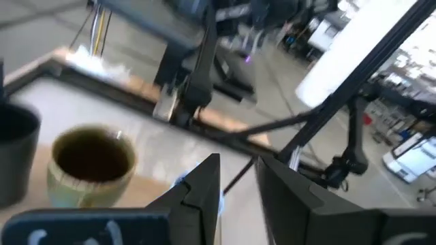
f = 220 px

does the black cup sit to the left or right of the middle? left
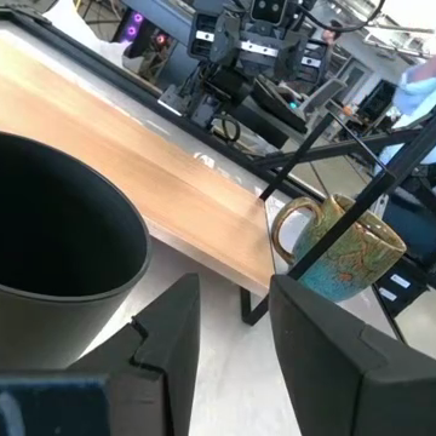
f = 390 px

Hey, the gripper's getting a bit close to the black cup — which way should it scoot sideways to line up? left
